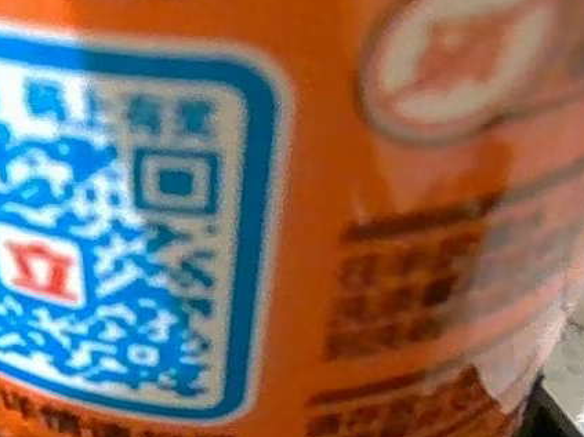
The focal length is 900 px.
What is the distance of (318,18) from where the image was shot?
0.141 feet

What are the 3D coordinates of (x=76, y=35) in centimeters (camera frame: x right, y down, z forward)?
(-1.0, -0.9, 4.2)

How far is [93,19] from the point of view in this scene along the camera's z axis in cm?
4.1

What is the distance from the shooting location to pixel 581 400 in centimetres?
17.2

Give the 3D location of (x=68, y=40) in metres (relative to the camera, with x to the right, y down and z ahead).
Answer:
(-0.011, -0.008, 0.042)

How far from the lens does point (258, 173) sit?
47 mm

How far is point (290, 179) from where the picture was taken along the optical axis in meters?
0.047

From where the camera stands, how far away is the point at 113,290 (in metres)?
0.051

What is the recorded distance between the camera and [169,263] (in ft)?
0.164

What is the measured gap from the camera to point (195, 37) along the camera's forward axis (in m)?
0.043

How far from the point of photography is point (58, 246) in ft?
0.161

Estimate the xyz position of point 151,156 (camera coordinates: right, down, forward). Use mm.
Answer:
(-7, -3, 46)
